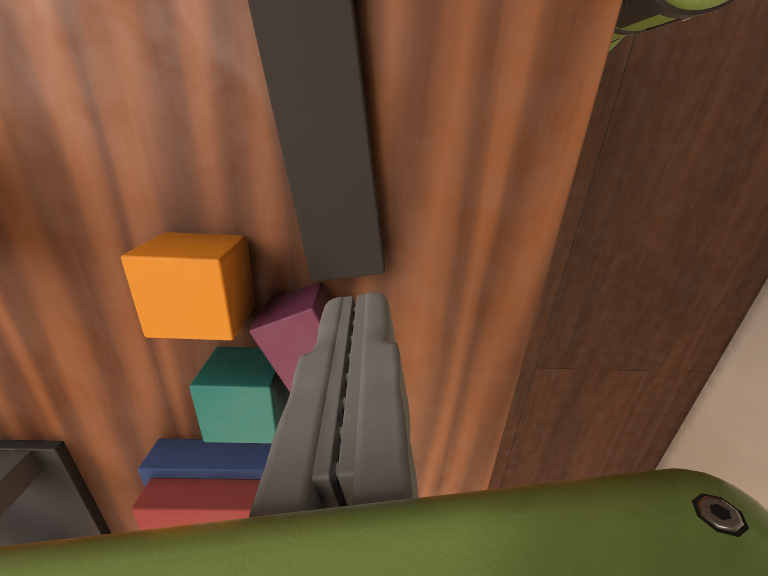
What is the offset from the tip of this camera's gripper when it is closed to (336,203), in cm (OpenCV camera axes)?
(-2.2, -5.9, 8.2)

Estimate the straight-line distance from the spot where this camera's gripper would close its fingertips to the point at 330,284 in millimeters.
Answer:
133

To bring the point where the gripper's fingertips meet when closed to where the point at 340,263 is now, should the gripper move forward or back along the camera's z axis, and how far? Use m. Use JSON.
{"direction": "forward", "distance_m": 0.101}

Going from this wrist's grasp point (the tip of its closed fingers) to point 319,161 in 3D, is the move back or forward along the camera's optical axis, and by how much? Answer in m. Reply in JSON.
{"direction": "forward", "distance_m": 0.071}

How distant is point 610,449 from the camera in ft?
5.049

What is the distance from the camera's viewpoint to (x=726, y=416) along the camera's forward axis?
4.240 ft

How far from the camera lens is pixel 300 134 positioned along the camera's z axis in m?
0.210

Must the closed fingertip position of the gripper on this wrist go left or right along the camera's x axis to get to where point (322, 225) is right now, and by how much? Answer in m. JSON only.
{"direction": "left", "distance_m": 0.033}

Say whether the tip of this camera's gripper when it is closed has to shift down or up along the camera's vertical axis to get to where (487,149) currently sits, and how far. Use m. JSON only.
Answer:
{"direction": "up", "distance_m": 0.096}

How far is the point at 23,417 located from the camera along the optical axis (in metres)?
0.331

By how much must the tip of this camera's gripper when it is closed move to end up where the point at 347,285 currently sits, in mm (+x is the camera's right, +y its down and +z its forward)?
(-20, -6, 129)

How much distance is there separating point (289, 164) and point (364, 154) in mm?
48

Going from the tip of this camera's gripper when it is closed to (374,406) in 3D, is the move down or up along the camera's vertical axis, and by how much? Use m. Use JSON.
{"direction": "down", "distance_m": 0.022}

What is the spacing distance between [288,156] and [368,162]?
0.050m

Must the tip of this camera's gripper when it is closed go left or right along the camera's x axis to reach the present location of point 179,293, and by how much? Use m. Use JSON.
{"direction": "left", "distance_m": 0.121}

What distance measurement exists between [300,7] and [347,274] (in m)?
0.155

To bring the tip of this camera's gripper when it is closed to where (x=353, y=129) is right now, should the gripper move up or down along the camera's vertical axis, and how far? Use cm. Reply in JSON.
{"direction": "up", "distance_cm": 9.9}

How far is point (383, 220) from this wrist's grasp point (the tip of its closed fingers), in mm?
119

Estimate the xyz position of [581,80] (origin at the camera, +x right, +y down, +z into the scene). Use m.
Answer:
(0.123, -0.129, 0.215)

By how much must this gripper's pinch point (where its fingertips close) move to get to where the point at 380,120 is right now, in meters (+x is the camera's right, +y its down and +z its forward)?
(0.007, -0.112, 0.077)
